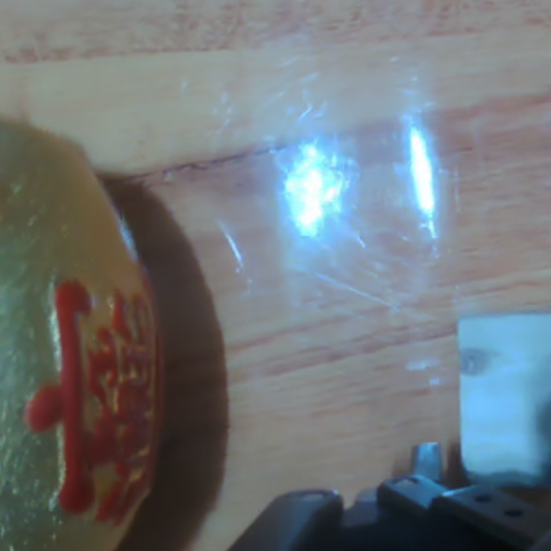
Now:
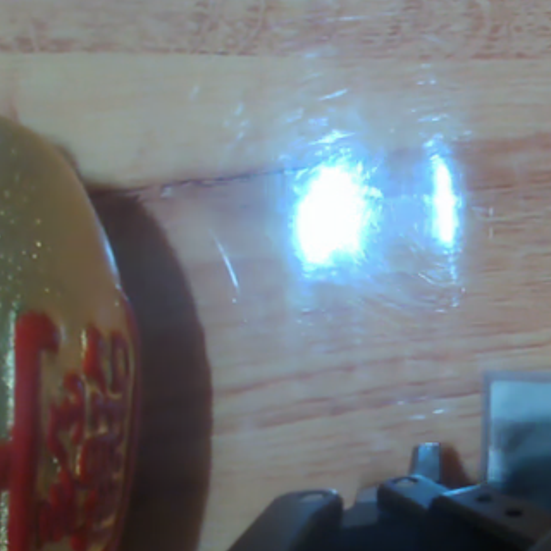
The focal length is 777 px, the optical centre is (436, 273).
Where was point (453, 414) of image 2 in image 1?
[436, 353]
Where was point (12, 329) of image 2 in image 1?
[52, 296]
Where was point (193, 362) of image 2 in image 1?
[205, 324]
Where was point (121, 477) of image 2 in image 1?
[152, 415]
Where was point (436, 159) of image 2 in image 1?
[402, 130]
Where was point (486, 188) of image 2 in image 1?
[449, 152]
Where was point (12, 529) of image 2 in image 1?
[68, 454]
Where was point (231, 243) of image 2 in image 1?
[229, 217]
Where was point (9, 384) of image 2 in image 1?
[55, 339]
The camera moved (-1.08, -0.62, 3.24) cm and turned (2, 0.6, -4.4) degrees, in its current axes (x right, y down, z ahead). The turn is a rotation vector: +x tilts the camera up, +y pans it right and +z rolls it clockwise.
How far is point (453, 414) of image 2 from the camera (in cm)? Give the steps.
Same point in image 1: (436, 353)
Lens distortion: small
With the camera's turn undone = (436, 353) rotated by (-2, -0.6, 4.4) degrees = (421, 380)
Parallax in y = 380 - 414 = -34 px
Pixels from centre = 380 - 273 = 107 px
Depth = (focal length * move down - pixels from centre * move ahead) / parallax = (777 * (-0.62) - 107 * 3.24) / (-34) = (-481.74 - 346.68) / (-34) = -828.42 / (-34) = 24.4 cm
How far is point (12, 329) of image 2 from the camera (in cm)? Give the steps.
Same point in image 1: (52, 296)
Lens distortion: small
With the camera's turn undone = (52, 296) rotated by (-2, -0.6, 4.4) degrees = (40, 293)
Parallax in y = 293 - 329 = -36 px
Pixels from centre = 293 - 273 = 20 px
Depth = (focal length * move down - pixels from centre * move ahead) / parallax = (777 * (-0.62) - 20 * 3.24) / (-36) = (-481.74 - 64.8) / (-36) = -546.54 / (-36) = 15.2 cm
